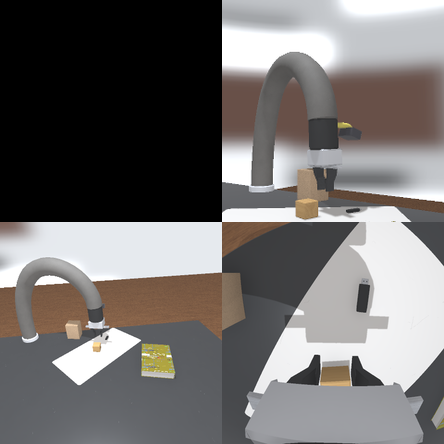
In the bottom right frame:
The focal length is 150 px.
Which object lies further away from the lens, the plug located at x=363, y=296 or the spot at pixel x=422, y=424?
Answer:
Probably the spot at pixel x=422, y=424.
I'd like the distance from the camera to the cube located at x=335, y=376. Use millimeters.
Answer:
It's roughly 184 mm from the lens.
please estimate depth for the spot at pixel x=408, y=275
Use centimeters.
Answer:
Maybe 16.5 cm.
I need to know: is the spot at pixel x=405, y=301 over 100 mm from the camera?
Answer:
Yes
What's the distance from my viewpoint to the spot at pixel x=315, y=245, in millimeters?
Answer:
Its depth is about 155 mm.
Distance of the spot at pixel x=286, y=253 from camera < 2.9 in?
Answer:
No
